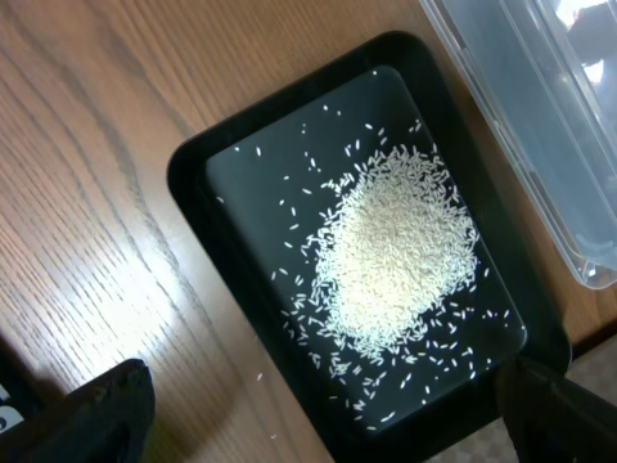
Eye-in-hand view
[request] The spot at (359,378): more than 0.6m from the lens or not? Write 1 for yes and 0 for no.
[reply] 0
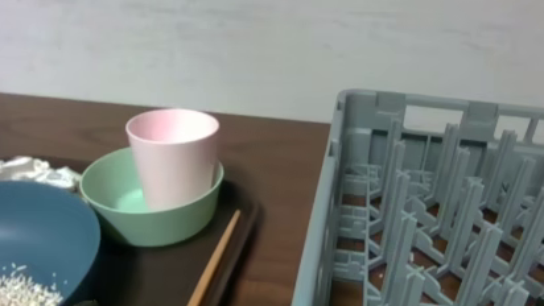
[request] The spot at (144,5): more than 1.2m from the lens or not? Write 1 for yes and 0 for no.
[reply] 0
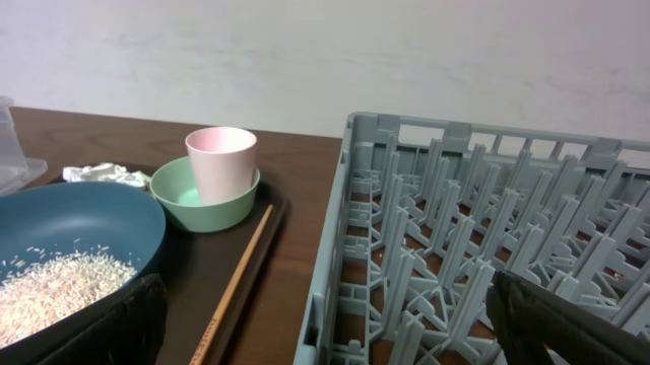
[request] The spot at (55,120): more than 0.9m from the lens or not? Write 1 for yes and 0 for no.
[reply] 0
